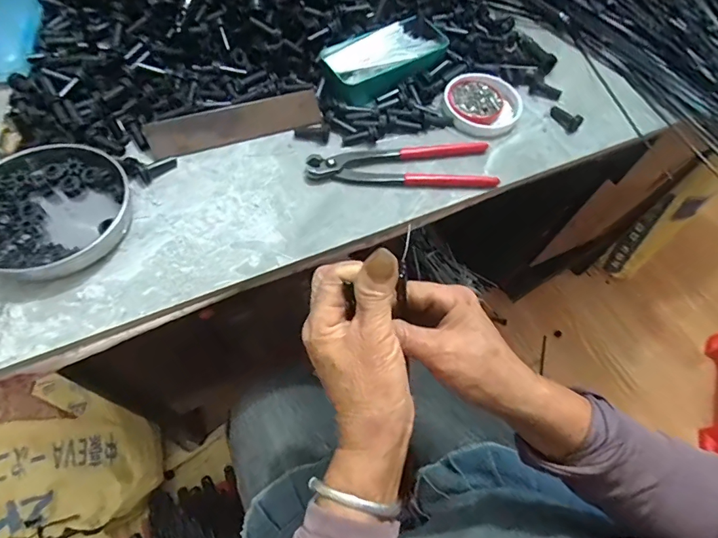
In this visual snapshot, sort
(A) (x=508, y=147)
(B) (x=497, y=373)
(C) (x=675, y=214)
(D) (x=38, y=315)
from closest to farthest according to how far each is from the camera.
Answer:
1. (B) (x=497, y=373)
2. (D) (x=38, y=315)
3. (A) (x=508, y=147)
4. (C) (x=675, y=214)

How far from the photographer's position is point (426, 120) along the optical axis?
50.0 centimetres

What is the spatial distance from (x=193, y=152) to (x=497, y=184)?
33.0 centimetres

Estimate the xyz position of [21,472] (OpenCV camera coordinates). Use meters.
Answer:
(-0.603, 0.364, 0.777)

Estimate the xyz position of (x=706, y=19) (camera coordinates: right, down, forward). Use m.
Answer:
(0.470, -0.337, 0.586)

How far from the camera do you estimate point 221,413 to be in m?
1.024

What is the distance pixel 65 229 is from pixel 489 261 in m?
1.197

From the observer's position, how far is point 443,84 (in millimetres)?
532

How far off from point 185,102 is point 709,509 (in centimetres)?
57.9

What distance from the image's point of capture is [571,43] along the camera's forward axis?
2.038 feet

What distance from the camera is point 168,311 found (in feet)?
1.249

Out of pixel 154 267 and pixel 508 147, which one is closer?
pixel 154 267

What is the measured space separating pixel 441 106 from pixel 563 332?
3.323ft

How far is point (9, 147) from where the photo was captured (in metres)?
0.444

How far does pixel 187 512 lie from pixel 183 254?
2.419ft

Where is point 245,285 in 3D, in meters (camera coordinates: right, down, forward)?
(-0.105, 0.015, 0.399)

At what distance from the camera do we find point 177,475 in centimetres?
103.1

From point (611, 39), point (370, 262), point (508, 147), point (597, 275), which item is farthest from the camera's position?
point (597, 275)

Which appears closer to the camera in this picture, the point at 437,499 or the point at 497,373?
the point at 497,373

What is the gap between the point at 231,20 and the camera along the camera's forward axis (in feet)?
1.712

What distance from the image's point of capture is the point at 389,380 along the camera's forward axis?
25.7 cm

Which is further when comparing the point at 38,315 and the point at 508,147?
the point at 508,147

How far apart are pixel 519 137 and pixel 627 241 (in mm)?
1059
